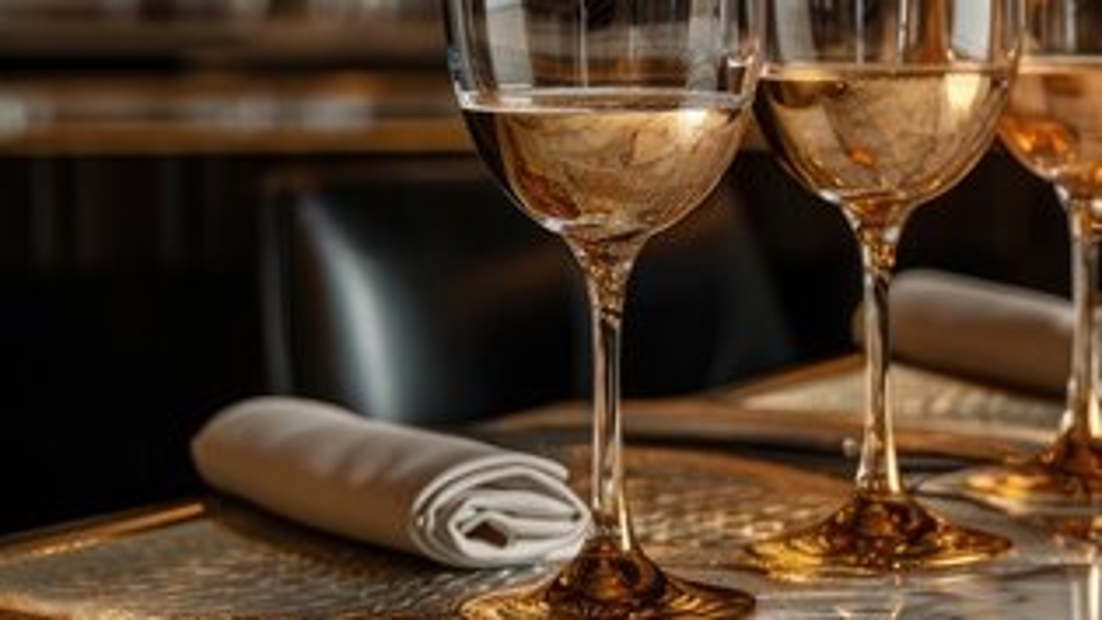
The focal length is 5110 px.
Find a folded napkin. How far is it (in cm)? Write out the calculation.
Position in the image: (393, 485)
Opposite edges: (197, 439), (585, 530)
Size in pixels = sqrt((585 - 197)^2 + (530 - 439)^2) = 399 px
True size ≈ 11.2 cm
Distance = focal length * true size / size in pixels = 5110 * 11.2 / 399 = 143.4 cm
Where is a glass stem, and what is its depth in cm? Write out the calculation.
Position in the image: (606, 390)
Opposite edges: (606, 243), (610, 548)
Size in pixels = sqrt((610 - 606)^2 + (548 - 243)^2) = 305 px
True size ≈ 8.0 cm
Distance = focal length * true size / size in pixels = 5110 * 8.0 / 305 = 134.0 cm
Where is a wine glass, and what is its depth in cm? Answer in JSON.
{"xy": [599, 148], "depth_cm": 131.9}
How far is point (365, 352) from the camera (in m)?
2.10
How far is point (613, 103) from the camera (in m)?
1.32
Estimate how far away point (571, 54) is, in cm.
130.9
